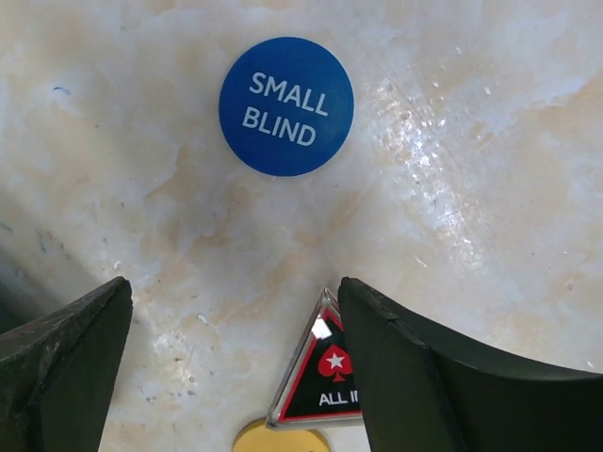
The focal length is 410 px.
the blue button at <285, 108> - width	4.9 centimetres
